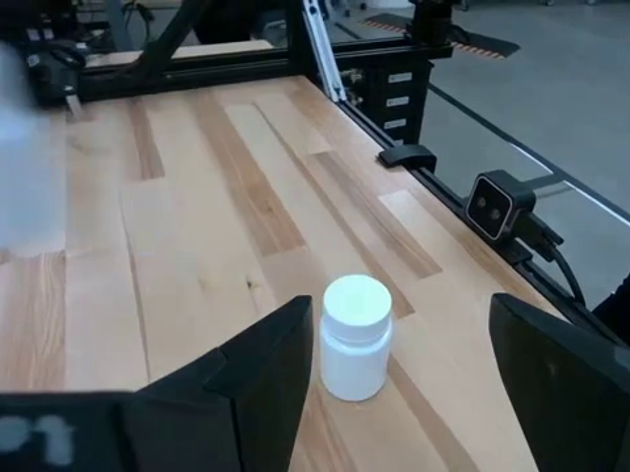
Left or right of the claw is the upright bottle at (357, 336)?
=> left
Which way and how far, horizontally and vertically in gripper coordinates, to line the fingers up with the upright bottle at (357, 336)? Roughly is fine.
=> 2 cm left, 6 cm down
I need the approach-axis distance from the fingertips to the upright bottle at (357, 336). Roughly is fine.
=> 9 cm
